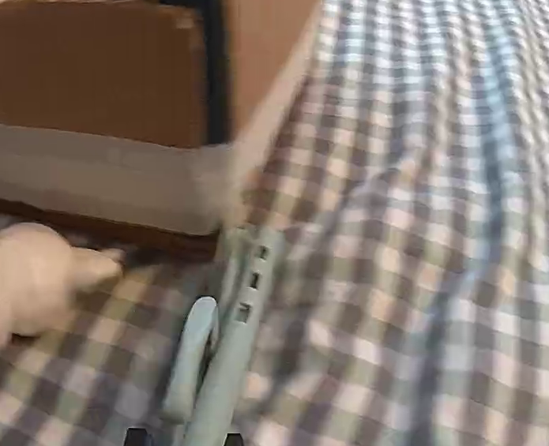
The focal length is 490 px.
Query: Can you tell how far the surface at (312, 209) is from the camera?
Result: about 216mm
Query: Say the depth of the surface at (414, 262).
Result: about 187mm
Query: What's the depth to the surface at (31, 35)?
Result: about 113mm
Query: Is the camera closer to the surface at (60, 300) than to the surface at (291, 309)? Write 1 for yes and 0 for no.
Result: 1
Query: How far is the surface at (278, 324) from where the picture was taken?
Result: about 167mm
